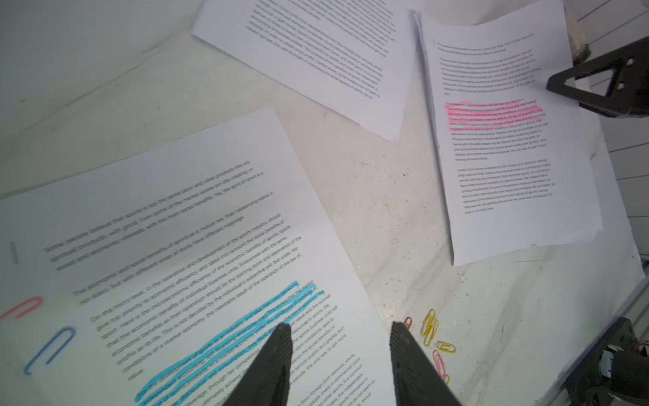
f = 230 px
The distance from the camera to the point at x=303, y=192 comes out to 0.213 m.
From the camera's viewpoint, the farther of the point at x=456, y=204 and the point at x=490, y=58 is the point at x=490, y=58.
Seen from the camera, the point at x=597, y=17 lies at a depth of 0.443 m.
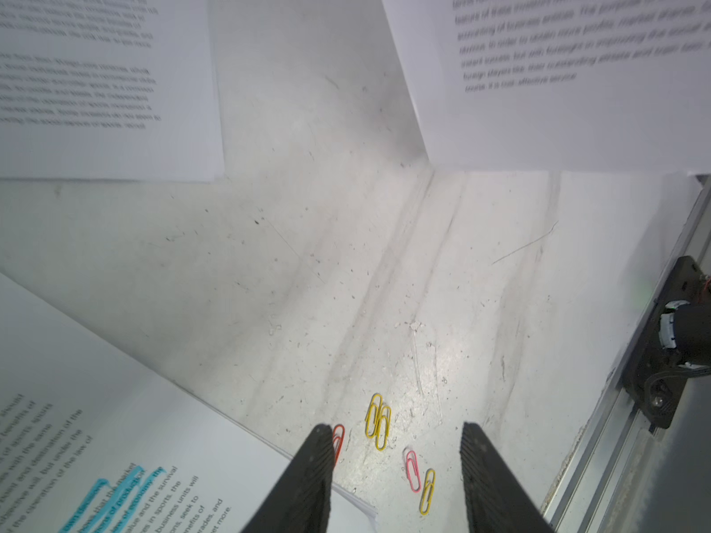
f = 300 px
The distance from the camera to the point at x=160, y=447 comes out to 0.183 m.
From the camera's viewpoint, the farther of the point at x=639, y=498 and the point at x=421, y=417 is the point at x=639, y=498.
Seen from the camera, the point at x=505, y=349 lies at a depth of 0.248 m.
